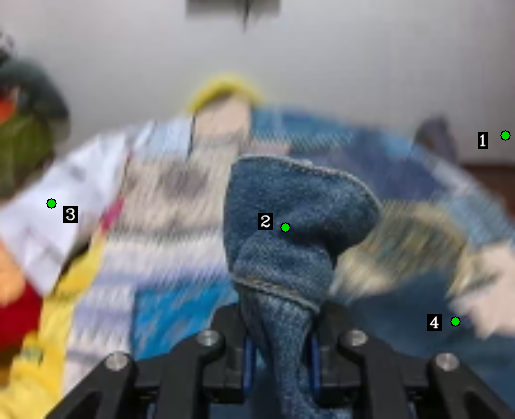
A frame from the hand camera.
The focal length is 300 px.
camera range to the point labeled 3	0.487 metres
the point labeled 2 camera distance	0.084 metres
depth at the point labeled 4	0.264 metres
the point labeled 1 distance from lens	1.550 metres
